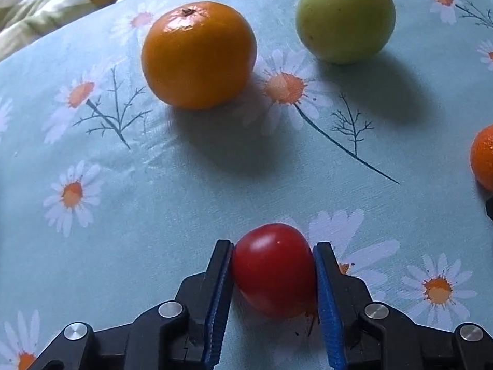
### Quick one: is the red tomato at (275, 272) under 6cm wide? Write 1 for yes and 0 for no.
1

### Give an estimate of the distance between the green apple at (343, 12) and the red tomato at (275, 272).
About 12.3cm

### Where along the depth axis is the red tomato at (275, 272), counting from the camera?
About 10.3cm

